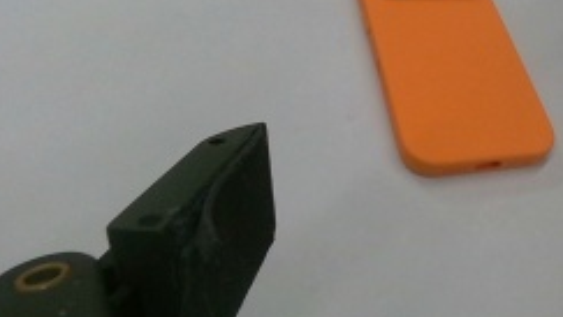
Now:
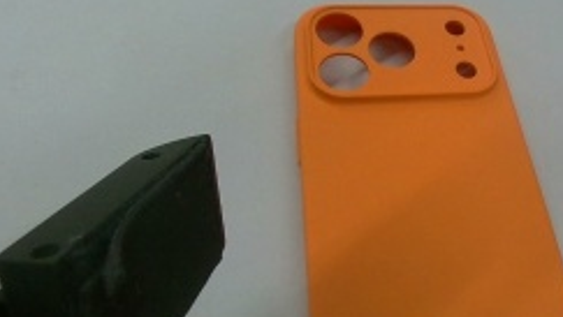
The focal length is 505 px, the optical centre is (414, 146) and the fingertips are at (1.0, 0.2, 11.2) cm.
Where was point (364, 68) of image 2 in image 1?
out of view
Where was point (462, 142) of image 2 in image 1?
[464, 18]
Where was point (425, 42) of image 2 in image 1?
out of view
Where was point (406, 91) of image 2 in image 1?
out of view
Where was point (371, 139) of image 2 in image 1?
[411, 16]
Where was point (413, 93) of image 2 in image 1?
out of view
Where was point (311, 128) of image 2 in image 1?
[374, 10]
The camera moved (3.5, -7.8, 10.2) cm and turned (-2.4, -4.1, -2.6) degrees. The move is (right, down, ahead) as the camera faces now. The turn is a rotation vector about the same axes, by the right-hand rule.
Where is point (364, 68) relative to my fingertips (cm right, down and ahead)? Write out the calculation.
In image 1: out of view, so can't triangulate
Depth ≈ 18.1 cm
Right of the camera = (x − centre x) × depth / focal length = (364 − 414) × 18.1 / 505 = -1.8 cm
Down from the camera = (y − centre y) × depth / focal length = (68 − 146) × 18.1 / 505 = -2.8 cm
Offset = (right, down, depth) − fingertips = (-1.8, -2.8, 18.1) − (1.0, 0.2, 11.2) = (-2.8, -3.0, 6.9) cm
Would closing now pinch that exact spot? no
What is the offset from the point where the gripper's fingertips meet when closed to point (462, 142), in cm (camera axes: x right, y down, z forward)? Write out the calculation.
In image 1: (464, 18)
Lens distortion: small
Corrected for the turn = (464, 18) rotated by (2.4, 4.1, 2.6) degrees = (508, -3)
Parallax in y = -3 − 142 = -145 px
Pixels from centre = -3 − 146 = -149 px
Depth = (focal length × move down − pixels from centre × move ahead) / parallax = (505 × (-7.8) − (-149) × 10.2) / (-145) = (-3939 − (-1519.8)) / (-145) = -2419.2 / (-145) = 16.7 cm
Right of the camera = (x − centre x) × depth / focal length = (462 − 414) × 16.7 / 505 = 1.6 cm
Down from the camera = (y − centre y) × depth / focal length = (142 − 146) × 16.7 / 505 = -0.1 cm
Offset = (right, down, depth) − fingertips = (1.6, -0.1, 16.7) − (1.0, 0.2, 11.2) = (0.6, -0.3, 5.5) cm
Would closing now pinch that exact spot? no
